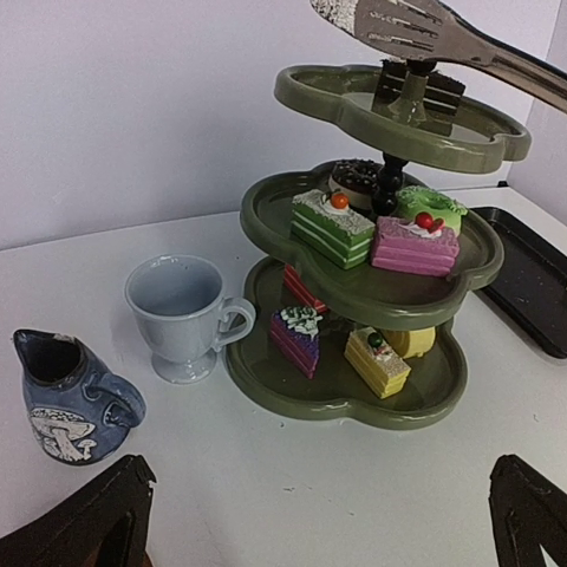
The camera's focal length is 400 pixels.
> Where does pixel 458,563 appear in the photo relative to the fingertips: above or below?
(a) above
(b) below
(b)
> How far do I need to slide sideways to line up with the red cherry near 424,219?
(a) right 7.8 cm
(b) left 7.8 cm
(a)
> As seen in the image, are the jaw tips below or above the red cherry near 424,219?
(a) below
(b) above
(a)
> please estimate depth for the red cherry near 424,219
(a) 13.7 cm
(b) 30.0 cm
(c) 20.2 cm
(b)
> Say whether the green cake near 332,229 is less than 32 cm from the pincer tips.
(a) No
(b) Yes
(b)
